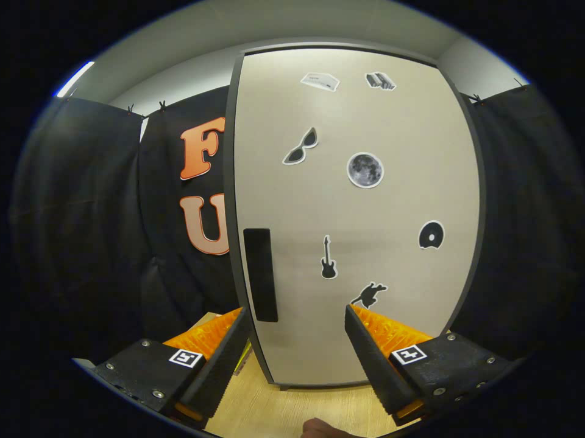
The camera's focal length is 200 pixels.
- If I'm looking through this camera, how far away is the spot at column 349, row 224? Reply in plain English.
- The spot at column 349, row 224 appears at a camera distance of 22.7 centimeters.
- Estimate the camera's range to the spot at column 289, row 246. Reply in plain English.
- The distance from the camera to the spot at column 289, row 246 is 23.7 centimeters.
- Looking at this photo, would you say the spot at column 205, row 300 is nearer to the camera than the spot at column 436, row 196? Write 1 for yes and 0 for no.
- 0
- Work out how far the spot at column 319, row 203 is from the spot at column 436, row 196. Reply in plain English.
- The spot at column 436, row 196 lies at a distance from the spot at column 319, row 203 of about 15.7 centimeters.
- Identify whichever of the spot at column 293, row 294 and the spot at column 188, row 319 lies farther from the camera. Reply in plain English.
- For the spot at column 293, row 294 versus the spot at column 188, row 319, the deeper object is the spot at column 188, row 319.
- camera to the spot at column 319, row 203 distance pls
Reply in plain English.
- The distance from the camera to the spot at column 319, row 203 is 22.7 centimeters.
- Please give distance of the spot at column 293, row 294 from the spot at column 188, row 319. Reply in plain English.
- The straight-line distance between the spot at column 293, row 294 and the spot at column 188, row 319 is 95.7 centimeters.
